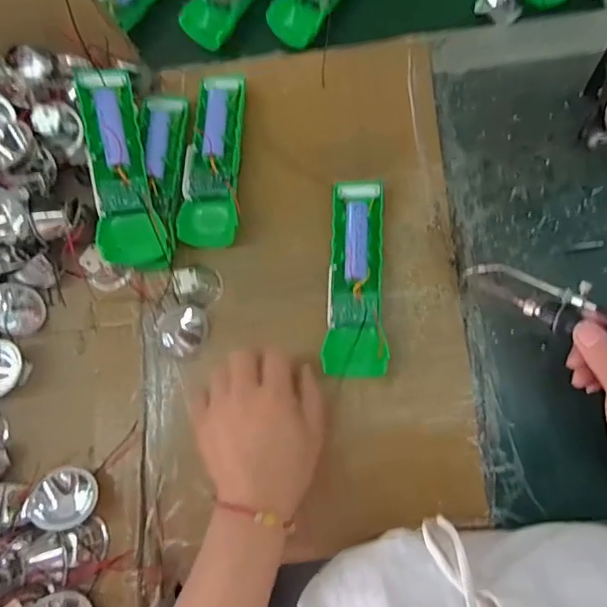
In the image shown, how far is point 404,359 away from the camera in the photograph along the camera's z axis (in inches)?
15.90

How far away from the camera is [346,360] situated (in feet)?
1.256

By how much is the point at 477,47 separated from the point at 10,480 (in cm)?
53.0

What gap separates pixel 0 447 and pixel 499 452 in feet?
1.260

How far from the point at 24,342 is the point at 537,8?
0.525 metres

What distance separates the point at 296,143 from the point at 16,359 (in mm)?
289

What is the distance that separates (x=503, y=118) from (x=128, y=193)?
326 millimetres

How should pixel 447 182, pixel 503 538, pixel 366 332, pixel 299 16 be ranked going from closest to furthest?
1. pixel 503 538
2. pixel 366 332
3. pixel 447 182
4. pixel 299 16

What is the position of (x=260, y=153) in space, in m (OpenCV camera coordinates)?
(-0.034, -0.131, 0.445)

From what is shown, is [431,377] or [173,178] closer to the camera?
[431,377]

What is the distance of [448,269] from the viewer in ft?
1.348

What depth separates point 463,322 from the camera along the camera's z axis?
40.3 centimetres

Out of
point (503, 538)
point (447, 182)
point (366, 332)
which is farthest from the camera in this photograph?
point (447, 182)

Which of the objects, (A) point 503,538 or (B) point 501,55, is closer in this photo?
(A) point 503,538

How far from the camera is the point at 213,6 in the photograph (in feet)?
1.646

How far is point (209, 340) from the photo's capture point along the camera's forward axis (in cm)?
43.1

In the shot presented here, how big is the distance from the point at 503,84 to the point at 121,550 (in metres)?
0.493

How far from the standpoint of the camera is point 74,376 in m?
0.434

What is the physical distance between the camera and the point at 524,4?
433mm

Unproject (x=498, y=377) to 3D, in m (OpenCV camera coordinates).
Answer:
(0.158, 0.058, 0.391)

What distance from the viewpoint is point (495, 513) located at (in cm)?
36.4

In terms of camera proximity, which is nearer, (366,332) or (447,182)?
(366,332)

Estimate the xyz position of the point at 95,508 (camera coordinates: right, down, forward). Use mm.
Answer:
(-150, 151, 393)
